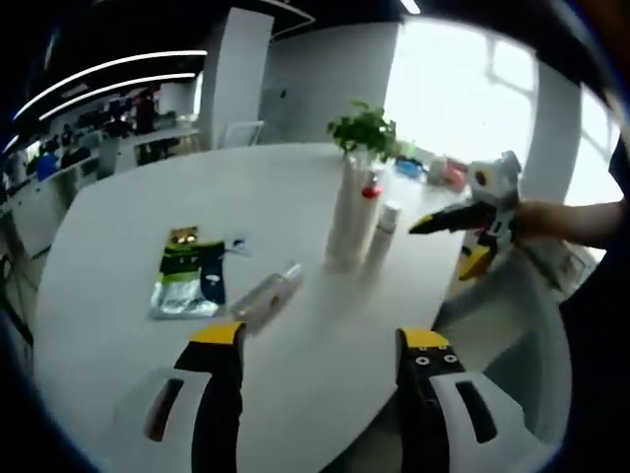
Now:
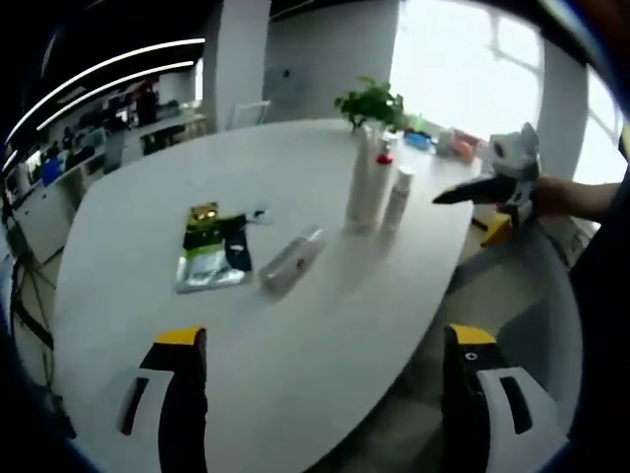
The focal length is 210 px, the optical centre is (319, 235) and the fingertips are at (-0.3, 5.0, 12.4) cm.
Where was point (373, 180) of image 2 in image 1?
[357, 215]
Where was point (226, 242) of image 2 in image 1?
[202, 271]
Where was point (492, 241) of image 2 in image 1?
[472, 274]
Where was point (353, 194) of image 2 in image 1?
[336, 229]
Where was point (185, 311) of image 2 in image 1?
[157, 340]
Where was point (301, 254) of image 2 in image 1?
[275, 292]
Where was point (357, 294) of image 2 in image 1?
[335, 335]
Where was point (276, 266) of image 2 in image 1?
[247, 303]
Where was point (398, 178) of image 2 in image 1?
[383, 213]
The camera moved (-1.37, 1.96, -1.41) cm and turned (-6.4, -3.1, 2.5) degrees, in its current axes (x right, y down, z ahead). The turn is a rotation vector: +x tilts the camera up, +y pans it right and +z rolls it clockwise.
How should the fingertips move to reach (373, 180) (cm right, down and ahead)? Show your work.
In image 1: (357, 215)
Lens distortion: small
With the camera's turn undone = (357, 215) rotated by (6.4, 3.1, -2.5) degrees = (368, 189)
Shift in y = 189 - 180 = 9 px, too small to triangulate
Depth by eye ~ 32.8 cm
Right of the camera ~ 8.8 cm
Down from the camera ~ -9.0 cm
From the fingertips = (right, down, depth) - fingertips = (8.8, -9.0, 32.8) - (-0.3, 5.0, 12.4) = (9.1, -14.0, 20.4) cm
Between the fingers? no
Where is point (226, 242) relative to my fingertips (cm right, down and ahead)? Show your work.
In image 1: (202, 271)
Lens distortion: too large to triangulate
Depth by eye ~ 31.2 cm
Right of the camera ~ -14.9 cm
Down from the camera ~ 1.1 cm
From the fingertips = (right, down, depth) - fingertips = (-14.9, 1.1, 31.2) - (-0.3, 5.0, 12.4) = (-14.6, -3.9, 18.8) cm
Between the fingers? no
